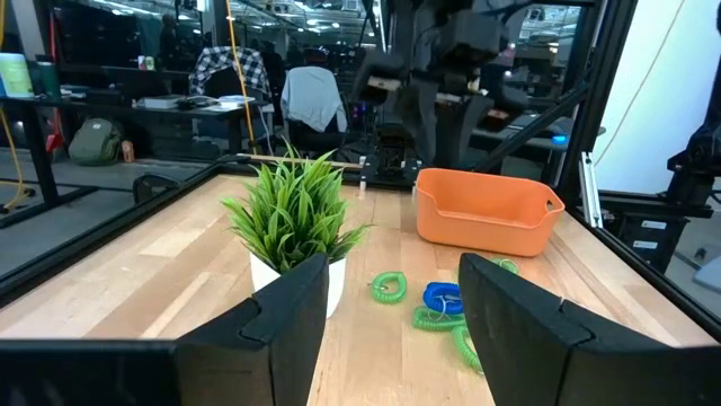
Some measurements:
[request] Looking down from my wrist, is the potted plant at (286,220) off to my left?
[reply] yes
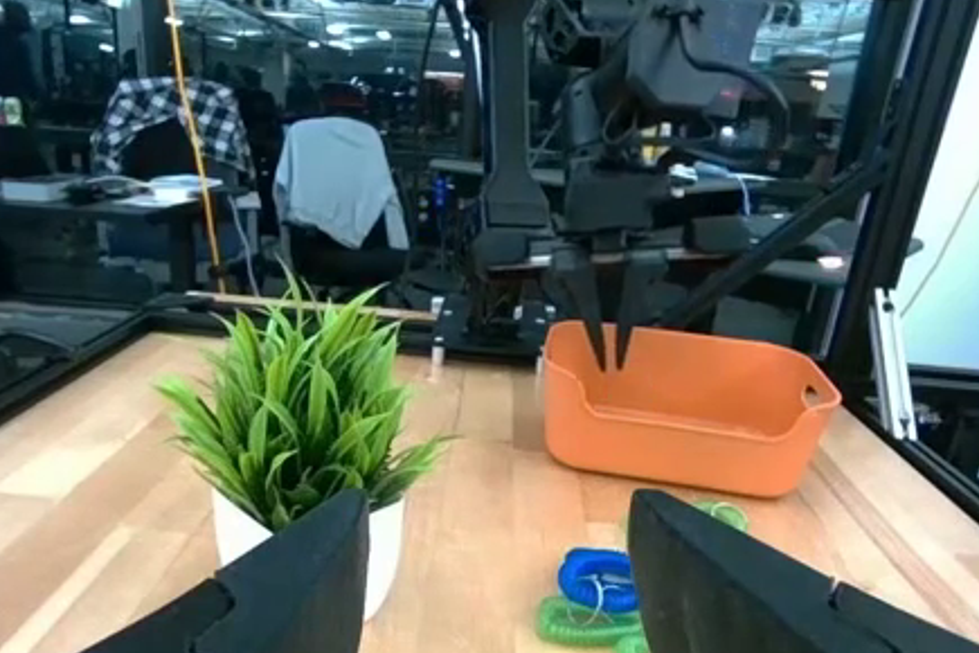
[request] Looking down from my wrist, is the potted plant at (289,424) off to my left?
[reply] yes
